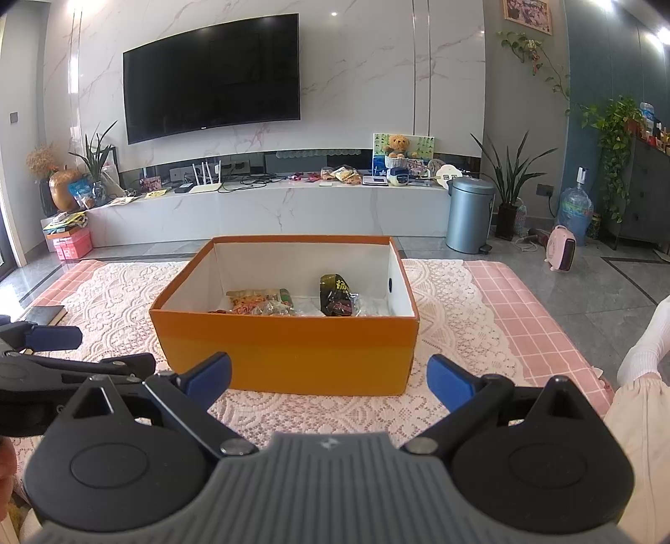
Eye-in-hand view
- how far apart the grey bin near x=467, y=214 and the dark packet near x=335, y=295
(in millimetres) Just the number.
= 1367
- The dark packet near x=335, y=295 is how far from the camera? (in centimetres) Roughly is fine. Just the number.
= 47
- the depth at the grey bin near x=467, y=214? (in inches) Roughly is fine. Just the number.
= 61
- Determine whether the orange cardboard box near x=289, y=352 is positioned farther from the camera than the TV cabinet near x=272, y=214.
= No
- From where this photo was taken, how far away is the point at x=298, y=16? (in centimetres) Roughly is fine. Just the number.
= 129
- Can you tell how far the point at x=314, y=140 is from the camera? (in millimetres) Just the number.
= 1796
